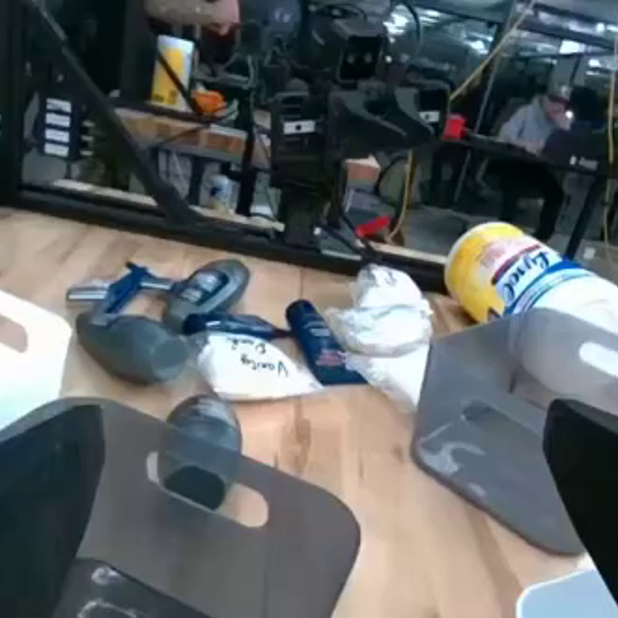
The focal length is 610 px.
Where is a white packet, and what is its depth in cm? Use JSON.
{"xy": [251, 372], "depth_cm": 43.3}
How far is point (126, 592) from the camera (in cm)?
25.9
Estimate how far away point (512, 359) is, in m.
0.491
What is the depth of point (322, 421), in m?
0.438
